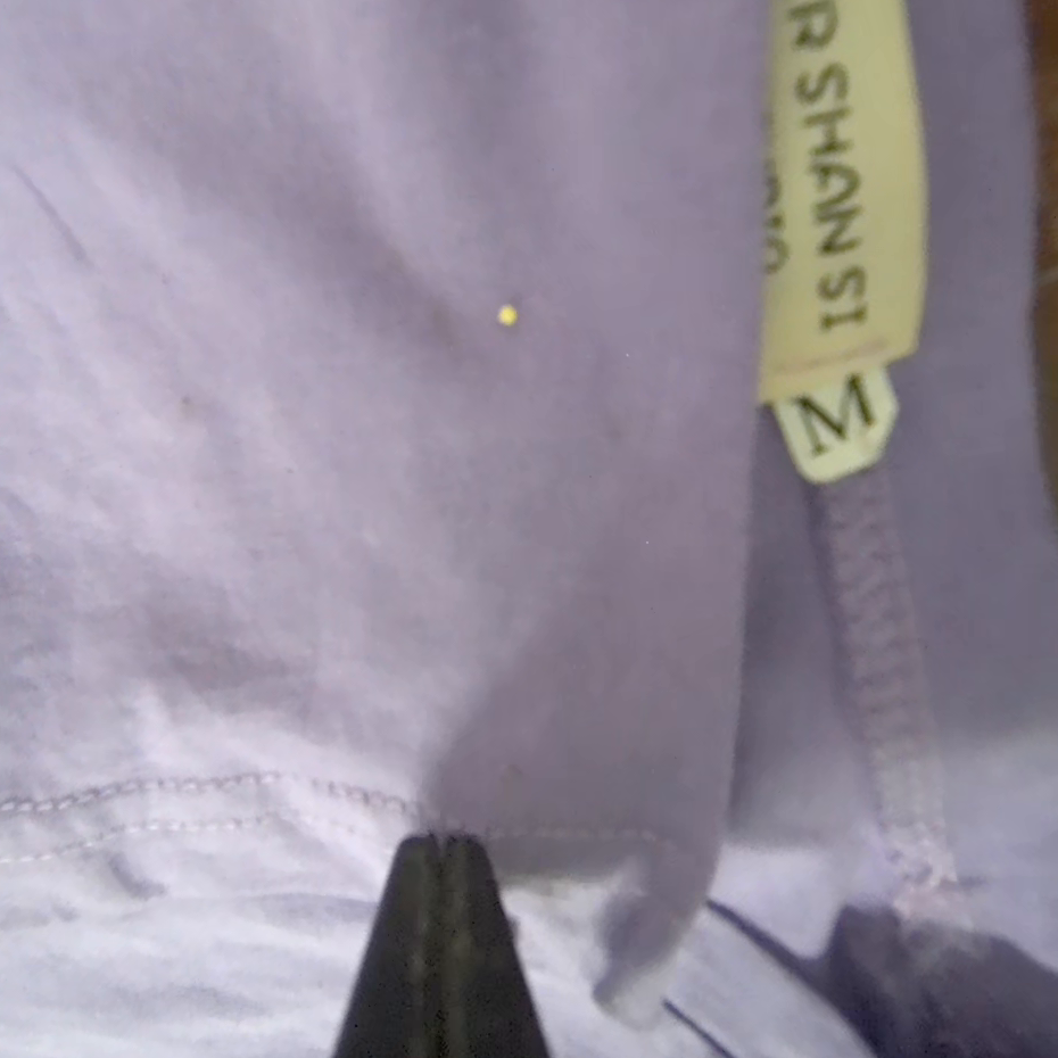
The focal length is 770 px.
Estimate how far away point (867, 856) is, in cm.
9.1
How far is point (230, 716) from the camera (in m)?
0.100
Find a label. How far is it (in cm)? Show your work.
Location: (849, 174)
Edge pixels: (770, 119), (919, 124)
Size in the image = sqrt((919 - 770)^2 + (124 - 119)^2) = 149 px
Real size: about 1.3 cm
Depth = focal length * real size / size in the image = 770 * 1.3 / 149 = 6.7 cm
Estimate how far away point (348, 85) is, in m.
0.071
